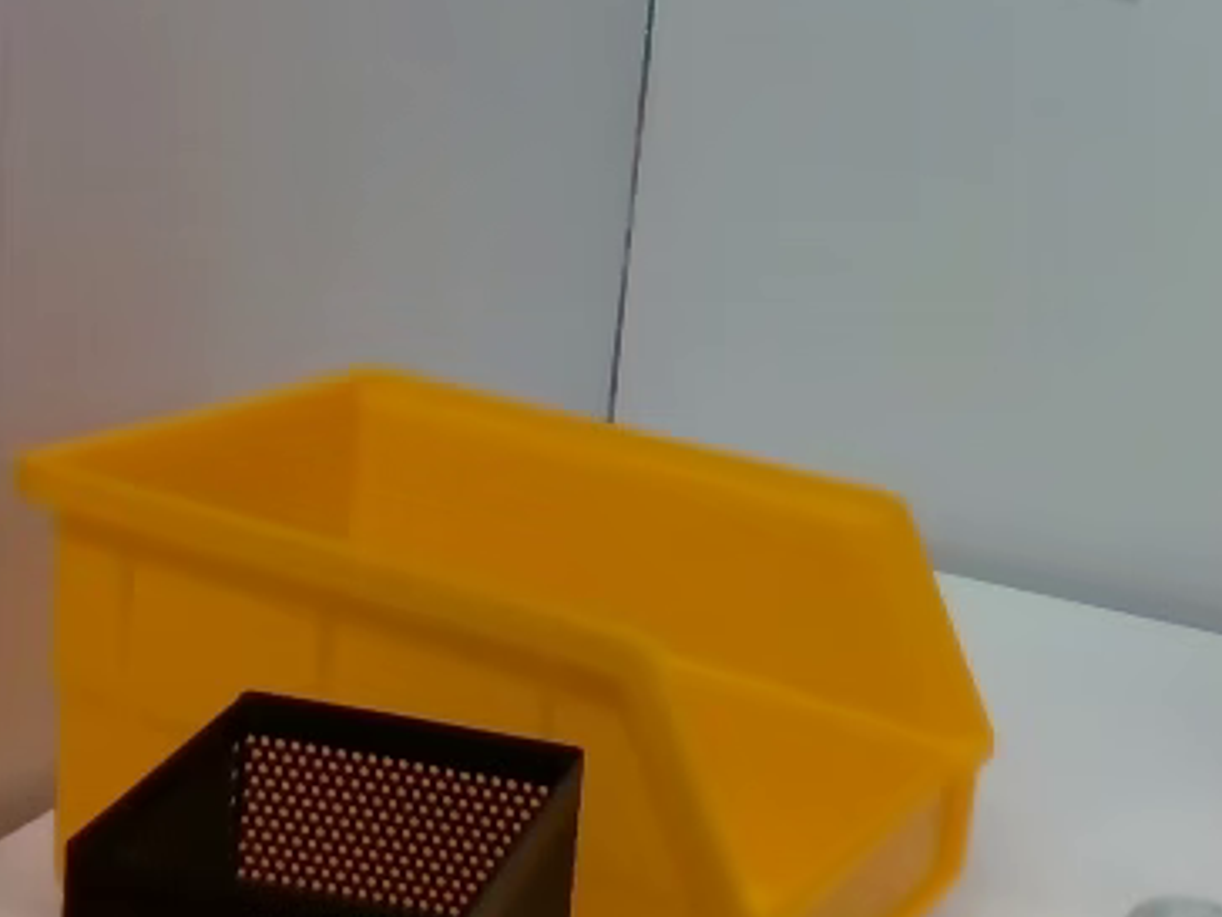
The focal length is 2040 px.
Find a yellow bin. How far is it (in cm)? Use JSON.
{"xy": [716, 623], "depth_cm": 57.6}
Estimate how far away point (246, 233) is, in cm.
64.8
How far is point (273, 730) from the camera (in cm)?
41.0
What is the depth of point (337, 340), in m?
0.707
